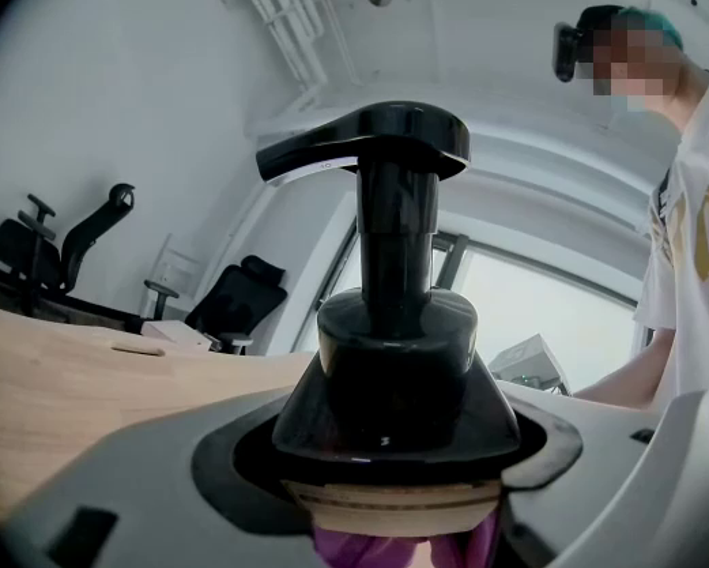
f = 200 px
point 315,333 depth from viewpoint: 165.8 cm
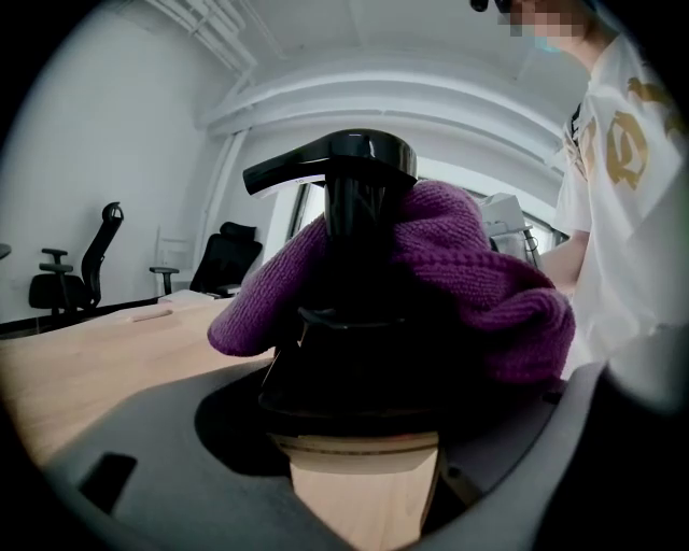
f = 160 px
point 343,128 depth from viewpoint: 107.0 cm
